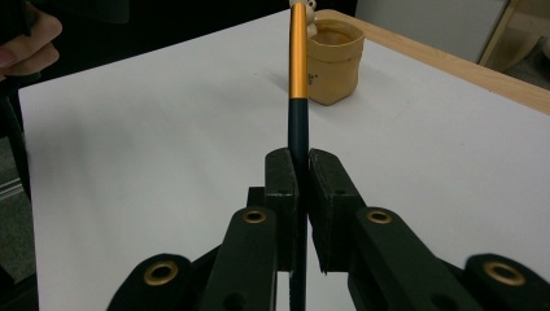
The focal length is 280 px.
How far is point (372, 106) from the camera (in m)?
0.340
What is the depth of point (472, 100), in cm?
33.8
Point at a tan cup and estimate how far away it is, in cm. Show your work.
Pixel: (335, 29)
Endpoints: (335, 20), (335, 101)
Size in the image = 101 - 20 = 81 px
Physical size: about 9.8 cm
Depth = focal length * physical size / size in the image = 280 * 9.8 / 81 = 33.9 cm
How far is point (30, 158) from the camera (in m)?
0.303
